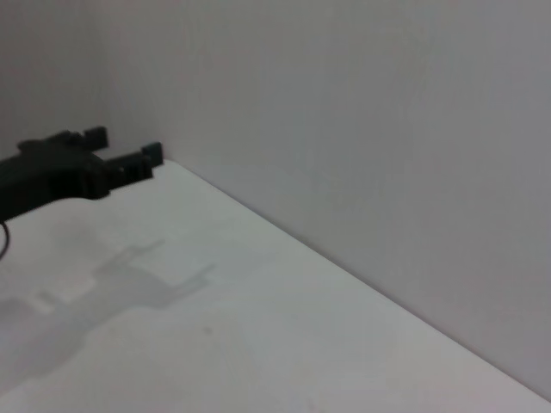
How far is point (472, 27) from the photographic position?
0.360 m

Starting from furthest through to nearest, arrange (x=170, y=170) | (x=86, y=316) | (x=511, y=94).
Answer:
(x=170, y=170) > (x=86, y=316) > (x=511, y=94)

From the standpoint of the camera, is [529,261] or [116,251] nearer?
[529,261]

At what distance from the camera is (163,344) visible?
420 mm

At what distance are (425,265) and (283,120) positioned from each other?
19.8 centimetres

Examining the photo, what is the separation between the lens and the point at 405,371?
42.2 centimetres

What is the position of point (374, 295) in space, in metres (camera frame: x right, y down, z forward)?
(0.090, 0.085, 0.505)

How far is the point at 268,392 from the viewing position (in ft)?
1.275

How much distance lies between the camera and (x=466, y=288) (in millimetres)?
431

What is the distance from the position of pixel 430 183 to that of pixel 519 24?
13.4 cm

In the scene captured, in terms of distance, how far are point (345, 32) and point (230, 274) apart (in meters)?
0.247

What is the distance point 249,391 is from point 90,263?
21.3 centimetres

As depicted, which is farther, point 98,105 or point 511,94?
point 98,105

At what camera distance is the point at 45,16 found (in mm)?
812

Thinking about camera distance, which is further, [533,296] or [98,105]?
[98,105]

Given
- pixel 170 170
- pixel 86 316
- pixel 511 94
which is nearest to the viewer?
pixel 511 94

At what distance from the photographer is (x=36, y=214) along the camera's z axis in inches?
22.49

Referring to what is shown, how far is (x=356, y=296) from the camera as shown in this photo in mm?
500

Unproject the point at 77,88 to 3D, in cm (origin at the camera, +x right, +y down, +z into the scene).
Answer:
(-31.7, -18.7, 82.1)

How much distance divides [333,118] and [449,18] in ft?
0.452

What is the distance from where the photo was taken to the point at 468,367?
43.4 cm

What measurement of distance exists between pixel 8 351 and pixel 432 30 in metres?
0.396

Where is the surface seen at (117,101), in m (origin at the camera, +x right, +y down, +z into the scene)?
(-0.236, -0.154, 0.757)
